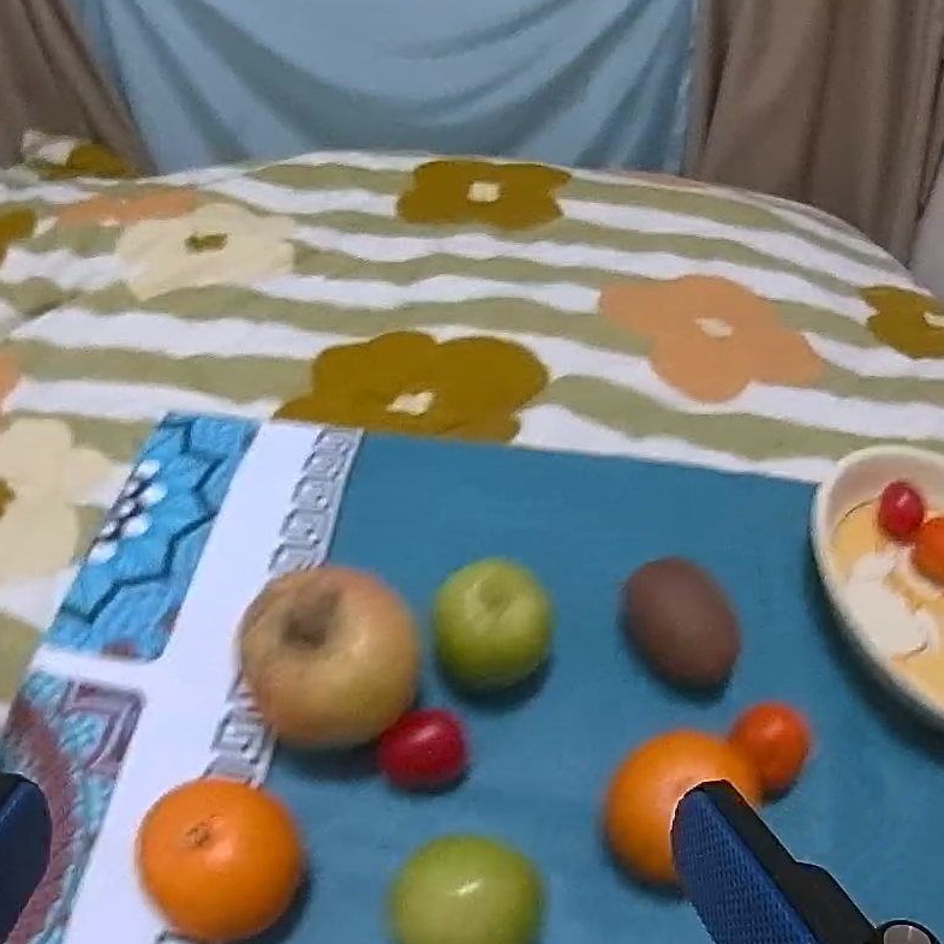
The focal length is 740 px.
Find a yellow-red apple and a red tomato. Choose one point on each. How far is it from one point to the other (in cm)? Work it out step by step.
Yellow-red apple: pixel (330, 656), depth ~ 26.8 cm
Red tomato: pixel (422, 747), depth ~ 27.8 cm
Offset in the image plane ~ 5.0 cm
Depth offset = 27.8 - 26.8 = 1.0 cm
Total distance = sqrt(offset in the image plane**2 + depth offset**2) = sqrt(5.0**2 + 1.0**2) = 5.1 cm
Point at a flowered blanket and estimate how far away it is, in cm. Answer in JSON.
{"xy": [431, 315], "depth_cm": 85.1}
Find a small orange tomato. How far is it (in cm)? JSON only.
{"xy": [769, 741], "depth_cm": 25.8}
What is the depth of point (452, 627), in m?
0.29
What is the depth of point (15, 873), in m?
0.09
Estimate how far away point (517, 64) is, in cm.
123.8
